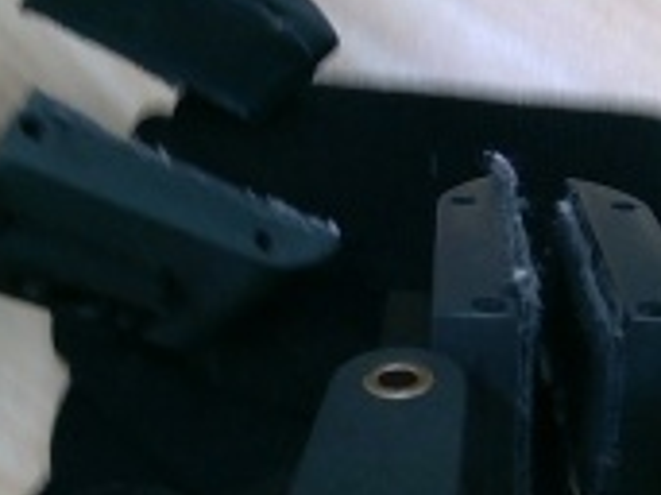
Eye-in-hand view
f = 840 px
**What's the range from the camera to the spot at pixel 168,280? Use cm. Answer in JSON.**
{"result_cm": 8.9}

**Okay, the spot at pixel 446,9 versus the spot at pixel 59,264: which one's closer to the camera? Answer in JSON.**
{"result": "spot at pixel 59,264"}

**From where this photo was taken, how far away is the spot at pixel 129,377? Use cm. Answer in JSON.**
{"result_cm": 11.7}

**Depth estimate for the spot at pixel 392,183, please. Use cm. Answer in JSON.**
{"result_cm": 11.9}

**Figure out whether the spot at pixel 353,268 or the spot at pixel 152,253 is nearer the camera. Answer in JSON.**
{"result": "spot at pixel 152,253"}

